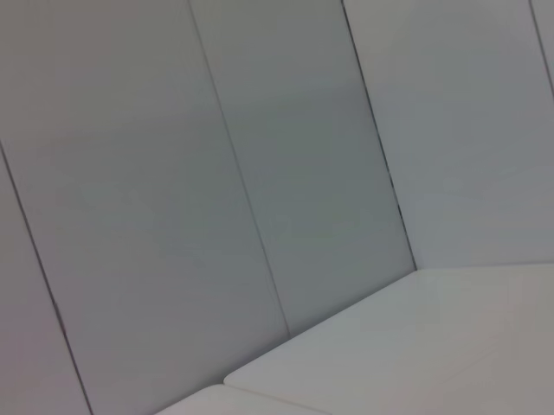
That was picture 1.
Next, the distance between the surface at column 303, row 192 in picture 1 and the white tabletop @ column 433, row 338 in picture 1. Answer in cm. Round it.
40 cm.
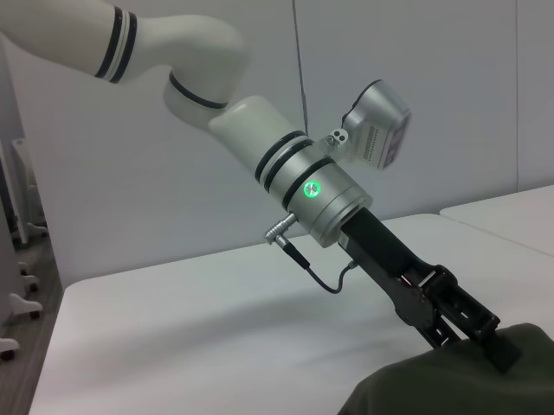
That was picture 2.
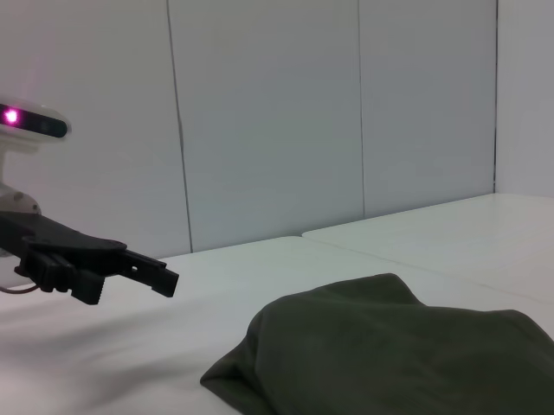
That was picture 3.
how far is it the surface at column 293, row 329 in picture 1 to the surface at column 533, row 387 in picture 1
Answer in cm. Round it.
52 cm.
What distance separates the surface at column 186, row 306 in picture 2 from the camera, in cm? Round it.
63 cm.
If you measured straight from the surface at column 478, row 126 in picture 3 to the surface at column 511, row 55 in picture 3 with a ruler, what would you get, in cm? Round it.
17 cm.
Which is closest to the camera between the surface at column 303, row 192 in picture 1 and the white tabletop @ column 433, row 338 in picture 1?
The white tabletop @ column 433, row 338 in picture 1.
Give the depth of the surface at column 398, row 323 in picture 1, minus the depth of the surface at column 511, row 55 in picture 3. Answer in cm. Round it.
-26 cm.
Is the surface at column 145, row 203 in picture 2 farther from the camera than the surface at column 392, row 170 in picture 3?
No.
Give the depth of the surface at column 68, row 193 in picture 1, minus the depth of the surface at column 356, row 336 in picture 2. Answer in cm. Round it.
29 cm.
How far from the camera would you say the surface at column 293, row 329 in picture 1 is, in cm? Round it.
104 cm.
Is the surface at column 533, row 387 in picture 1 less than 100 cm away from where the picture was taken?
Yes.
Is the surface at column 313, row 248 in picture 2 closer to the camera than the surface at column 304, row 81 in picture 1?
Yes.
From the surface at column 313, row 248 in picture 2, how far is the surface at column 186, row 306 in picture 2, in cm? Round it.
23 cm.
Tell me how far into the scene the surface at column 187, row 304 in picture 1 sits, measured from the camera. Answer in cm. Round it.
91 cm.
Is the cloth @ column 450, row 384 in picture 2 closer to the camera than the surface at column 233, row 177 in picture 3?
Yes.
